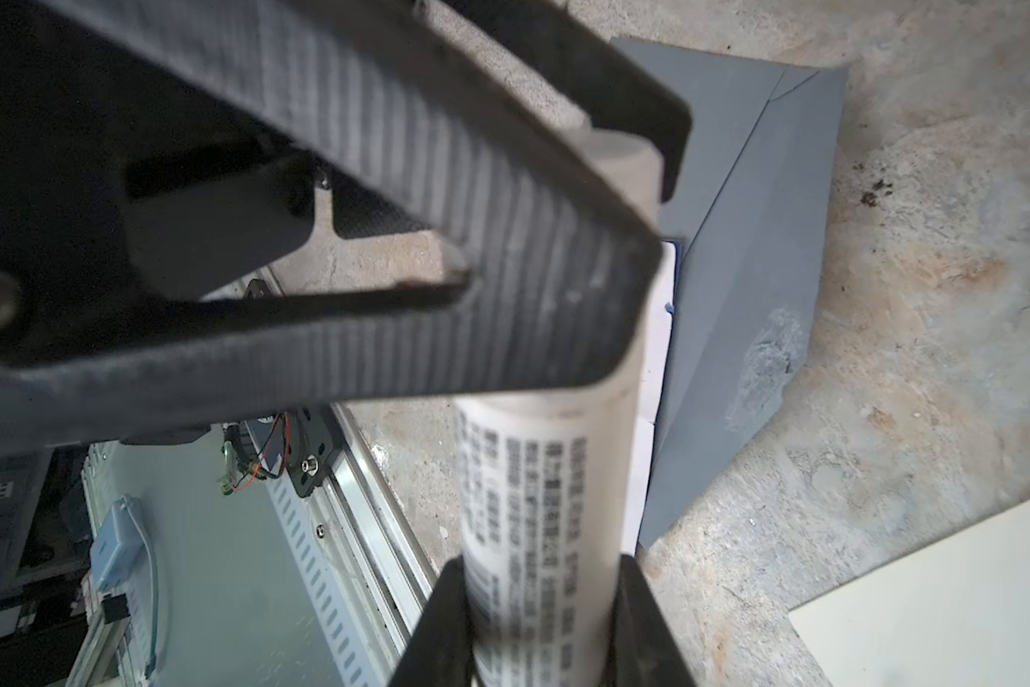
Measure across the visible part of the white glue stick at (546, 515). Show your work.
Actual size ≈ 2.3 cm
Edges: (462, 506), (622, 525)
Apparent size = √((622 − 462)² + (525 − 506)²) = 161 px
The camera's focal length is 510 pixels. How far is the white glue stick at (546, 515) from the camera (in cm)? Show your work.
Depth = focal length × actual size / apparent size = 510 × 2.3 / 161 = 7.3 cm
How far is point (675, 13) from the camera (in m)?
0.27
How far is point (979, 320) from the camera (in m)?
0.19
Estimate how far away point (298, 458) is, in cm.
43.0
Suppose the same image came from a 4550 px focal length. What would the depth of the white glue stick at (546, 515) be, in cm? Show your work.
Depth = focal length × actual size / apparent size = 4550 × 2.3 / 161 = 65.0 cm
